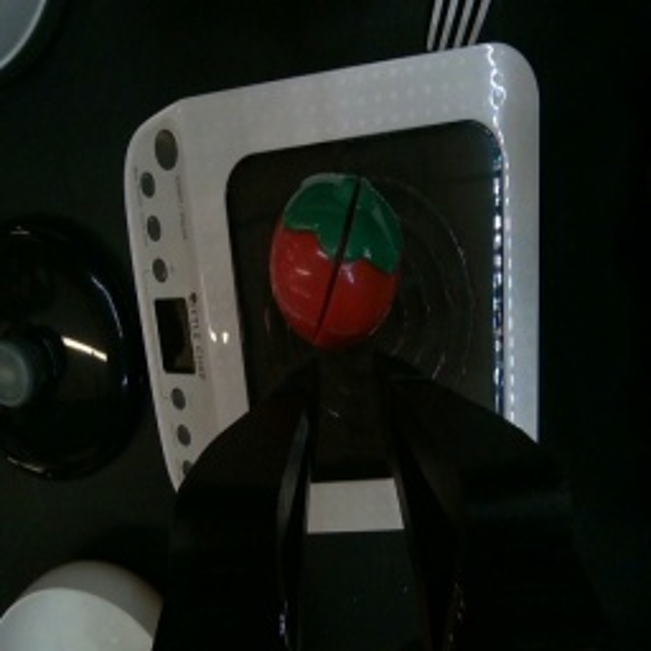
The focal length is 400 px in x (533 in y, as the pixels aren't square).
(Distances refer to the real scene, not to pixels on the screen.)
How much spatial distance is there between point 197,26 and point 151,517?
19.6 cm

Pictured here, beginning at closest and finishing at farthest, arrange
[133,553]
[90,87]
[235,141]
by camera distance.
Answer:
1. [235,141]
2. [90,87]
3. [133,553]

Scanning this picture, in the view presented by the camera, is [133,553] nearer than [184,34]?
No

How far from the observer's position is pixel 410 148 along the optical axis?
164 millimetres

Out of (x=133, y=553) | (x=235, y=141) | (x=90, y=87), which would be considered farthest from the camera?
(x=133, y=553)

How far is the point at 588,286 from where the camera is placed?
190 mm

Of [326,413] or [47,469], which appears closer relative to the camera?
[326,413]

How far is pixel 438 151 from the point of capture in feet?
0.54

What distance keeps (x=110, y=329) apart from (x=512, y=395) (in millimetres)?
197

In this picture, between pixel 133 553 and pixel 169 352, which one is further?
pixel 133 553

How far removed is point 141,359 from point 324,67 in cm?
14.6

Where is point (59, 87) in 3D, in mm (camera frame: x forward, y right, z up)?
(197, -134, 88)

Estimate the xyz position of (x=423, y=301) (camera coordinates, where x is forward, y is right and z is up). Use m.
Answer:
(0.174, 0.042, 0.007)

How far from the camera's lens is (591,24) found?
0.17m

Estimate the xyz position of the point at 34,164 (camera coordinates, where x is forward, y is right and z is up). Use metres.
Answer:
(0.204, -0.151, 0.062)

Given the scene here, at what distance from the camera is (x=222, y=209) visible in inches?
6.76

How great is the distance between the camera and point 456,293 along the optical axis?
172 mm

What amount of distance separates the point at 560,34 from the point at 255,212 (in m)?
0.15

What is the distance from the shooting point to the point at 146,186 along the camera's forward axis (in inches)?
6.86

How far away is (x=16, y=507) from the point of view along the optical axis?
23.2 cm

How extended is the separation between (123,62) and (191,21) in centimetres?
3.8

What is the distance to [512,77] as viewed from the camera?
0.16 metres

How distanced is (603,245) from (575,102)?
0.05 meters
